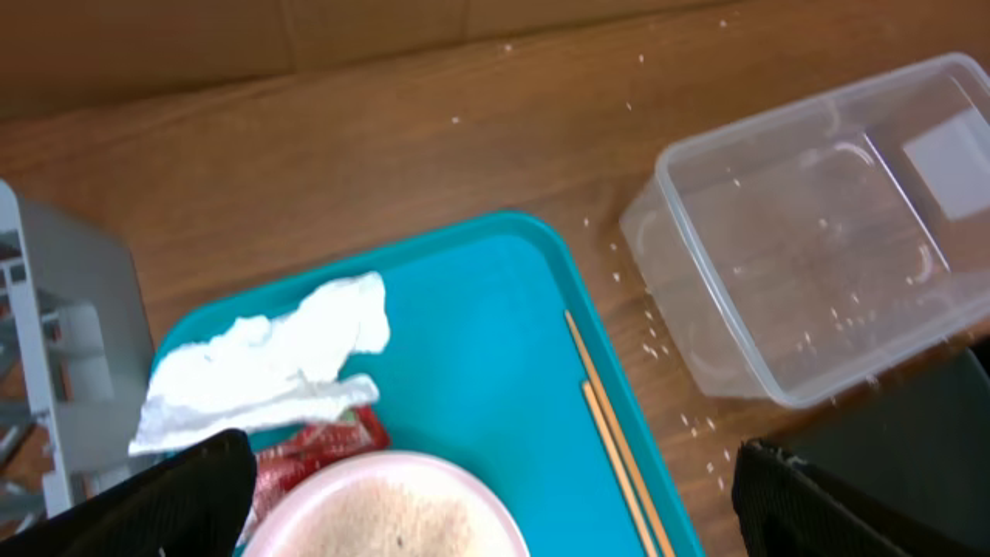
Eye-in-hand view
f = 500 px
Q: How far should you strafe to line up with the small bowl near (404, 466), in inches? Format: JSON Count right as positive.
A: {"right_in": -2.4}
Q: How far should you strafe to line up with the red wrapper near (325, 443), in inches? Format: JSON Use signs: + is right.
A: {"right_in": -4.4}
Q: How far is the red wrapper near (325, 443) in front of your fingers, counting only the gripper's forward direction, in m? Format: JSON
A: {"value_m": 0.174}
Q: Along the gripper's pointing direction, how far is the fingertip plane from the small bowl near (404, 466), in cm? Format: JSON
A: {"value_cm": 16.9}
